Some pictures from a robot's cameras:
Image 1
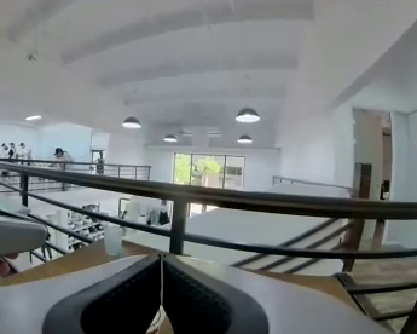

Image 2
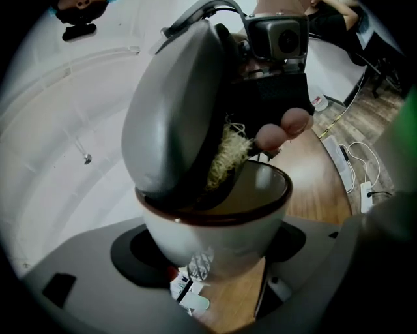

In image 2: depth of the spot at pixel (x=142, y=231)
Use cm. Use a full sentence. The distance from the camera to the spot at pixel (x=142, y=231) is 6 centimetres.
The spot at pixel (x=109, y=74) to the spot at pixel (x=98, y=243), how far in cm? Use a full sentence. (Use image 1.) The vector from the spot at pixel (x=109, y=74) to the spot at pixel (x=98, y=243) has a length of 441 centimetres.
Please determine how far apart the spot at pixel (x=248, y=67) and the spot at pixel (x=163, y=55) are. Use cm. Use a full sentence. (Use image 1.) The spot at pixel (x=248, y=67) and the spot at pixel (x=163, y=55) are 185 centimetres apart.
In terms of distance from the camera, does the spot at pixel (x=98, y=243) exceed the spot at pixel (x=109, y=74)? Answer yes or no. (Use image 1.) no
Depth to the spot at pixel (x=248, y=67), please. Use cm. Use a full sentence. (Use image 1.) Relative to the camera, the spot at pixel (x=248, y=67) sits at a depth of 383 centimetres.
